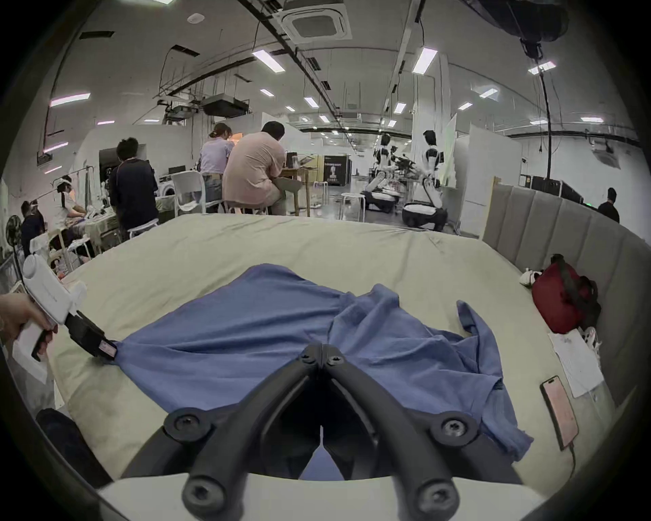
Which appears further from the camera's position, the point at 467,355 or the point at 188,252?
the point at 188,252

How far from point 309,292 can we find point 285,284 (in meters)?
0.054

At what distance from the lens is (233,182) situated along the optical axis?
1305 millimetres

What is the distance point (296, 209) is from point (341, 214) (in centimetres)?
146.7

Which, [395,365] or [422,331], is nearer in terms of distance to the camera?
[395,365]

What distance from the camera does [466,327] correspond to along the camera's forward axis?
29.7 cm

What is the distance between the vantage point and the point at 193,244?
2.065ft

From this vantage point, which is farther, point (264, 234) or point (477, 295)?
point (264, 234)

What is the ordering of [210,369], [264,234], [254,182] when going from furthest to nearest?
[254,182], [264,234], [210,369]

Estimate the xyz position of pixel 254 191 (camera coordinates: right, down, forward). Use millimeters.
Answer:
(-530, -520, 1325)

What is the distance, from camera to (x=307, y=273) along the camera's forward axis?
18.73 inches

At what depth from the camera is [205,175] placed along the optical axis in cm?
134.0

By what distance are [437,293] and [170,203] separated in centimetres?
240.4

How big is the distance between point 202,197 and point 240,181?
1.802 feet

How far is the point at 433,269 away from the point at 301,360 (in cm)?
55.0

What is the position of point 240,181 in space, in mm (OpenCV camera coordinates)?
(-642, -602, 1291)

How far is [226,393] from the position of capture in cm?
18.5

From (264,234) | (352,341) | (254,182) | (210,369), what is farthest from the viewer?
(254,182)

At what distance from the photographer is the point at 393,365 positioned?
241mm

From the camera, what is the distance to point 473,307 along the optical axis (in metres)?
0.362

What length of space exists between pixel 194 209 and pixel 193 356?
1.823 metres

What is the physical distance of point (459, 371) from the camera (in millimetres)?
218

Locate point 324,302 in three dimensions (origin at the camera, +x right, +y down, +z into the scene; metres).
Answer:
(-0.001, 0.081, 0.371)
